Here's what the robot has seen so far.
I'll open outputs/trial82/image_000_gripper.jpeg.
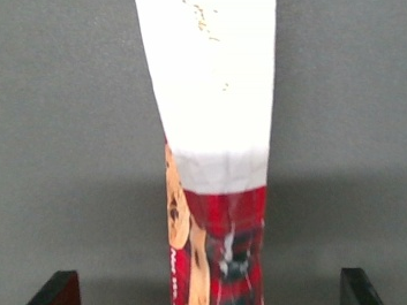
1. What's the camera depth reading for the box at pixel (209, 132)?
about 12.1 centimeters
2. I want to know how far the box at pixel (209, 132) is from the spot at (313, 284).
about 12.6 centimeters
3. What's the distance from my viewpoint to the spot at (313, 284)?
about 21.4 centimeters
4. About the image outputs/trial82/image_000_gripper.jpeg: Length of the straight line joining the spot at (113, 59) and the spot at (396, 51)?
about 13.0 centimeters
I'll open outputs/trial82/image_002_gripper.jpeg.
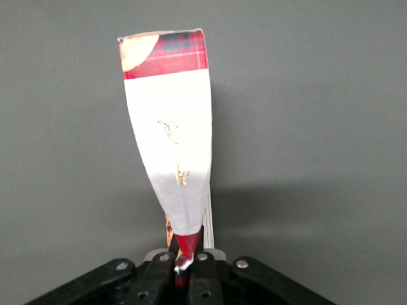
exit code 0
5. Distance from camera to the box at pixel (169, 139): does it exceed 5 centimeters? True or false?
true
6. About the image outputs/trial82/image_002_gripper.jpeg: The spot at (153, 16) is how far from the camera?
about 19.8 centimeters
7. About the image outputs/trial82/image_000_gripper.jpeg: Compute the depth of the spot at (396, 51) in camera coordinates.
about 19.6 centimeters
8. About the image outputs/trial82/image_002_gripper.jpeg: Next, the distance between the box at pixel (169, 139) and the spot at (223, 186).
about 10.4 centimeters
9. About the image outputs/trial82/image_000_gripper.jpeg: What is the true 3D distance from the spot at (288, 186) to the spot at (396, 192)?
about 5.1 centimeters
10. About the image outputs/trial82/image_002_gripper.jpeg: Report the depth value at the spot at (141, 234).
about 20.7 centimeters
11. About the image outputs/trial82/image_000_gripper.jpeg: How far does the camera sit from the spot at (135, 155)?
about 21.3 centimeters
